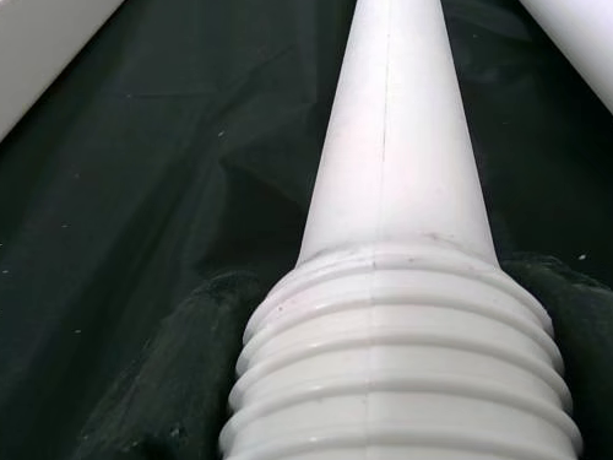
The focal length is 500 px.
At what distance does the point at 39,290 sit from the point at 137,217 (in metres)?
0.036

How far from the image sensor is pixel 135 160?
0.637 ft

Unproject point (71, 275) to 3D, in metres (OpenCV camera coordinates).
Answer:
(-0.072, 0.014, 0.158)

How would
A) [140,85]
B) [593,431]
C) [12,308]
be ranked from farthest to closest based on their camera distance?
[140,85] > [12,308] > [593,431]

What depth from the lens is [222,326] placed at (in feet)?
0.231

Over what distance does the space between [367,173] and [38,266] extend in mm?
125

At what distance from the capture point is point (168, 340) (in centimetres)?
6.8

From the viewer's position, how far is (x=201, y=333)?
0.225 feet

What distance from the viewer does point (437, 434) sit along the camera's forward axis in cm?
5.2

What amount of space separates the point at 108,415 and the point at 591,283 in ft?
0.220

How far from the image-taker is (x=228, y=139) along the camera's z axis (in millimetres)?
192

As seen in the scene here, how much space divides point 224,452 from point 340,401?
0.055 feet

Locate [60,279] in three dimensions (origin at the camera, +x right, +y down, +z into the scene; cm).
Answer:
(-7.6, 1.5, 15.9)

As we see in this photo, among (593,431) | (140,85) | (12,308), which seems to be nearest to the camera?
(593,431)

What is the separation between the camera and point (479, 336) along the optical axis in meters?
0.058

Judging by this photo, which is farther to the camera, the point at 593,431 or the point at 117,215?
the point at 117,215

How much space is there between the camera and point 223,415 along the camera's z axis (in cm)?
6.4

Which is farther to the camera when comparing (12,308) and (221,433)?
(12,308)

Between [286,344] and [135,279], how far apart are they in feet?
0.345

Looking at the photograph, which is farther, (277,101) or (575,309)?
(277,101)

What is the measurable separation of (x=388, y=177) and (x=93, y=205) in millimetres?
131

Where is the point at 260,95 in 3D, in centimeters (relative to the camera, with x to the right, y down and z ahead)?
(-1.9, -5.7, 21.2)

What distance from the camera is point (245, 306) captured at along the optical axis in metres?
0.076
